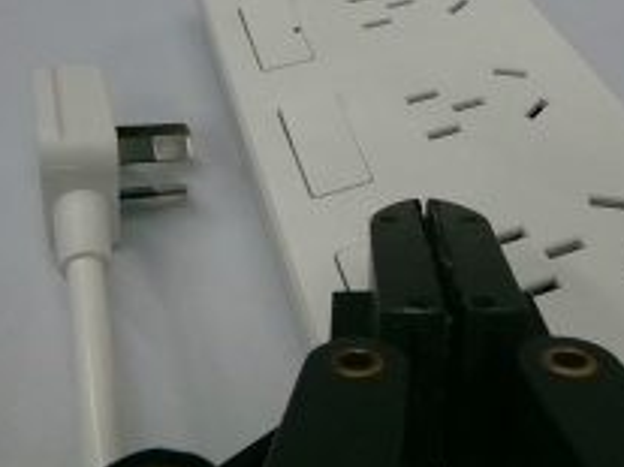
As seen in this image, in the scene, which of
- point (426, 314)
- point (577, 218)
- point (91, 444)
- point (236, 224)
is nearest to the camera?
point (426, 314)

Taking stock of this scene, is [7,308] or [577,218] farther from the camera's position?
[7,308]

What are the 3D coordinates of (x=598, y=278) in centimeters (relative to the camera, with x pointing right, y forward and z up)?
(5.3, 11.8, -0.8)

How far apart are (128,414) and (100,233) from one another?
0.04 m

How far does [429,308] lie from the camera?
7.6 centimetres

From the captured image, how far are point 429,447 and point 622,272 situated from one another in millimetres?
64

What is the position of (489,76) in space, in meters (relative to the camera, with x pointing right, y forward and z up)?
(0.043, 0.155, 0.038)

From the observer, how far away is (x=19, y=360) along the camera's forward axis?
0.492 feet

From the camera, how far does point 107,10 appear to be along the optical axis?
231 millimetres

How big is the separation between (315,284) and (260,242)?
2.05 inches

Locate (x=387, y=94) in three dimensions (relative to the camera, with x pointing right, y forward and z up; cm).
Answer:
(1.8, 15.4, 3.3)

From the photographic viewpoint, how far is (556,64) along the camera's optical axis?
0.15 metres

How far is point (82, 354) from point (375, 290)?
6.6 cm

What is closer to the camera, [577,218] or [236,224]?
[577,218]

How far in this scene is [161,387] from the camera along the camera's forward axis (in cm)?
14.2

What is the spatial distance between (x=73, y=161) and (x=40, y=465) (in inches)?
2.42

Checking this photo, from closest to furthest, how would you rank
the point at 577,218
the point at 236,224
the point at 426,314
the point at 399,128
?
the point at 426,314 → the point at 577,218 → the point at 399,128 → the point at 236,224

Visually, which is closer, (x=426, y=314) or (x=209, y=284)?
(x=426, y=314)

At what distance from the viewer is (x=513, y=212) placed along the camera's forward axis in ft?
0.42

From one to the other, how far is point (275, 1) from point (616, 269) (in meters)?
0.12

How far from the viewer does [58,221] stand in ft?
0.47

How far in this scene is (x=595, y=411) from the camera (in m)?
0.06

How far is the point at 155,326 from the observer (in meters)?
0.15
